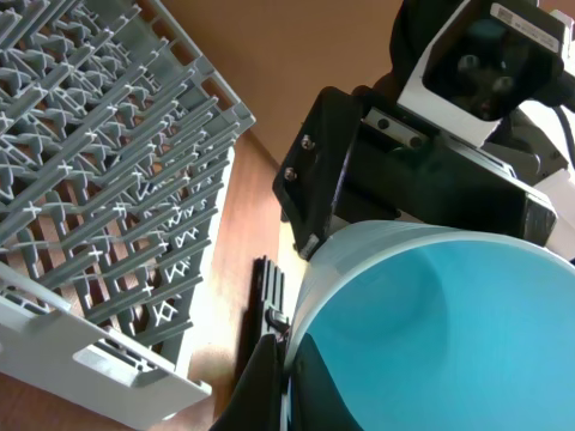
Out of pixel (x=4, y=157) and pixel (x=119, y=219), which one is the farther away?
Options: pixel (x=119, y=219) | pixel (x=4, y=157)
pixel (x=119, y=219)

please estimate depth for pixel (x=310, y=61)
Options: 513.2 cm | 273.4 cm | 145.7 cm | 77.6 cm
77.6 cm

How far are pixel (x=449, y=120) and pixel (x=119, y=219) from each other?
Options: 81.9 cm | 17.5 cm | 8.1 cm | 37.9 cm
37.9 cm

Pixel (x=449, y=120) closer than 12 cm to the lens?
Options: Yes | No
No

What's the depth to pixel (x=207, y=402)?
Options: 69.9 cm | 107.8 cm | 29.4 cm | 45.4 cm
45.4 cm

